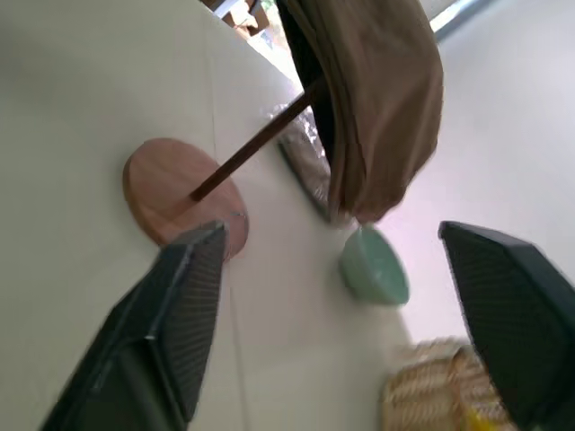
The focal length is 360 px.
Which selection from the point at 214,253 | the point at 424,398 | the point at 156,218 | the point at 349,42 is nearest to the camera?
the point at 214,253

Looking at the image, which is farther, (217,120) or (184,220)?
(217,120)

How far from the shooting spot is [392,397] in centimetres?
41.0

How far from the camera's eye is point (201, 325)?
3.08 inches

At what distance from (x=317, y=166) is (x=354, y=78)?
391 millimetres

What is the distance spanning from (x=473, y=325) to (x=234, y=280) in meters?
0.29

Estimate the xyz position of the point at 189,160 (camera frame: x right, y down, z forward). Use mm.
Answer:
(-105, -61, 388)

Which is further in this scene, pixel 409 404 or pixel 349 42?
pixel 409 404

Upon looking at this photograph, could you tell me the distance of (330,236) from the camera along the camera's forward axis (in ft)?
1.89

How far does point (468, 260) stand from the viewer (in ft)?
0.29

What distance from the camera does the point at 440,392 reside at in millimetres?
372

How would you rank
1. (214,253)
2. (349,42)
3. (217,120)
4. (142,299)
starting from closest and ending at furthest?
(142,299)
(214,253)
(349,42)
(217,120)

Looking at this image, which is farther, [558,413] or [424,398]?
[424,398]

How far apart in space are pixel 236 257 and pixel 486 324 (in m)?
0.31

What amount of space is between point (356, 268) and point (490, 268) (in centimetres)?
43.6

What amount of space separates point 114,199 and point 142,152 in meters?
0.07

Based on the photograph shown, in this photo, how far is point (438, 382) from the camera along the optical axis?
0.38m

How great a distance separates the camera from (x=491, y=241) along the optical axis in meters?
0.08

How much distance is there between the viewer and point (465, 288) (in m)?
0.09

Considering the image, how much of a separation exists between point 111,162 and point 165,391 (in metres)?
0.30

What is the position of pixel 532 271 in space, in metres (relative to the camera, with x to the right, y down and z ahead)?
(0.047, 0.011, 0.067)

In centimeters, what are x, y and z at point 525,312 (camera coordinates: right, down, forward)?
(4.6, 1.8, 6.8)

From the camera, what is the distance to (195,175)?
38.4 centimetres
